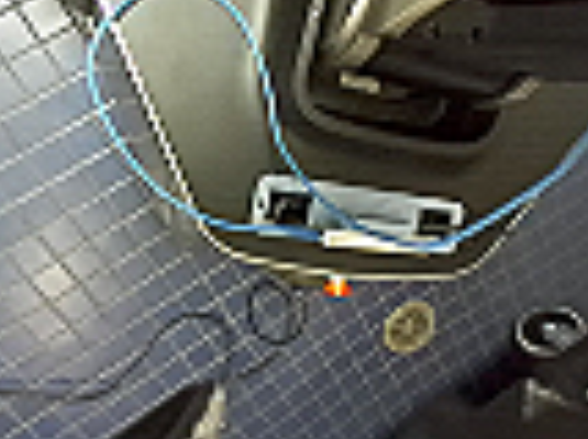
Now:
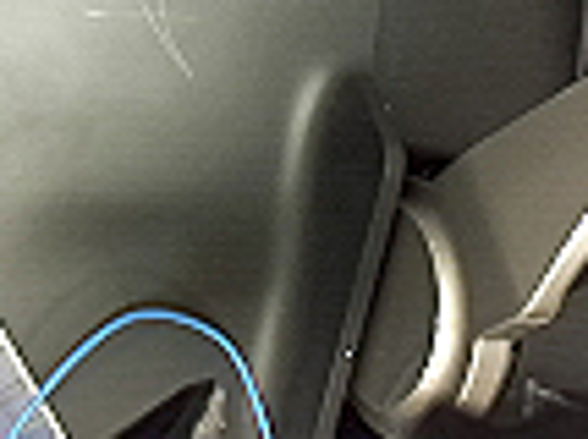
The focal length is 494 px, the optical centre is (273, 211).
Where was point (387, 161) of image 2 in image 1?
out of view
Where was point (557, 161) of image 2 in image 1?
out of view
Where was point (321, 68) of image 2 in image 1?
out of view
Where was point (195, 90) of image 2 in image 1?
out of view
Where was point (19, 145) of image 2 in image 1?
out of view
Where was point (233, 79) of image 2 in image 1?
out of view
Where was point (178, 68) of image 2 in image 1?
out of view
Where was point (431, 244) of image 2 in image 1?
out of view
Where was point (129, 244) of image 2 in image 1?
out of view
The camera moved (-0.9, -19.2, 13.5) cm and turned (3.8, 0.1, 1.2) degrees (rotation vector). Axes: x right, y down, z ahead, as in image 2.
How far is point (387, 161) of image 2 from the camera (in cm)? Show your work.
Match in image 1: out of view, so can't triangulate
Depth ≈ 22.6 cm
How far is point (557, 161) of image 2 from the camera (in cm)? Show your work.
Match in image 1: out of view, so can't triangulate
Depth ≈ 18.1 cm
